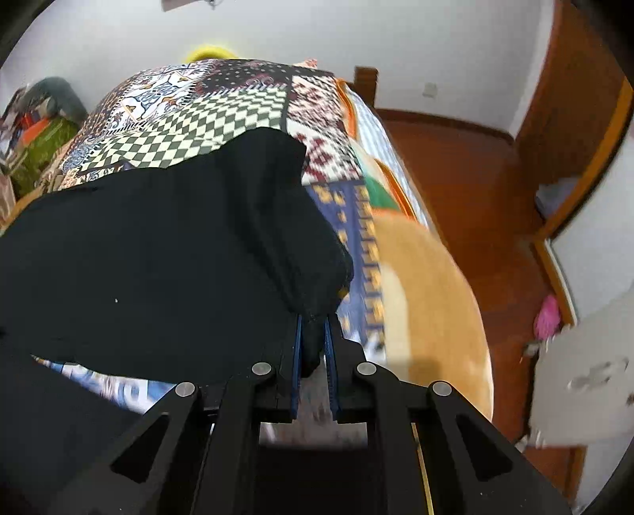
Which is nearer to the camera, would you say: point (425, 114) or point (254, 379)?
Answer: point (254, 379)
Range to point (456, 111)? Measure in centimeters. Digits only.
Answer: 125
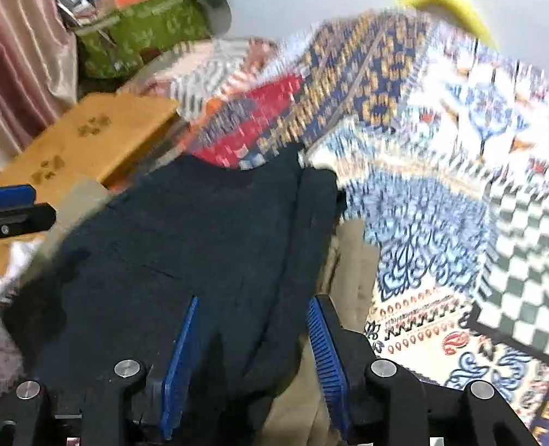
Which is nearer to the camera, would you say: point (73, 273) or point (0, 117)?
Answer: point (73, 273)
Range to point (226, 105)? Measure in centimeters. Digits only.
Answer: 46
